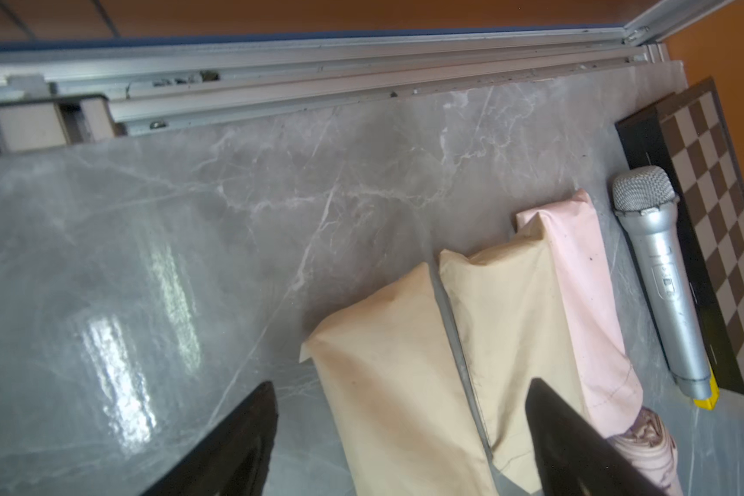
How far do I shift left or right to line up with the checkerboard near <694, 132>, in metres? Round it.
0.32m right.
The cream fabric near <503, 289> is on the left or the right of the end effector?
Right.
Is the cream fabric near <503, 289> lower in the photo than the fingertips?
No.
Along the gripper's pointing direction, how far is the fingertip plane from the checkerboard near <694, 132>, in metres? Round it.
0.27m.
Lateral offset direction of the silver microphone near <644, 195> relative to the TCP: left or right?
Right.
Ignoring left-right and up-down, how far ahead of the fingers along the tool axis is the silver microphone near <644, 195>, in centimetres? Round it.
19cm.
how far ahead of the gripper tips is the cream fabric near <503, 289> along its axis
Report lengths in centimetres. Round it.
8cm.
